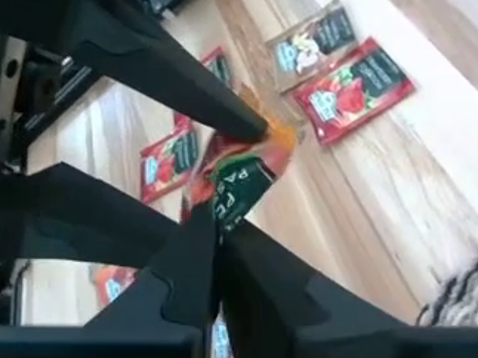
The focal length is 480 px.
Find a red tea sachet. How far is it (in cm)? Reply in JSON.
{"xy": [347, 95], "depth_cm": 36.5}
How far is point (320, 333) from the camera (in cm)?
5.6
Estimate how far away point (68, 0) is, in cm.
12.1
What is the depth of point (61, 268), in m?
0.53
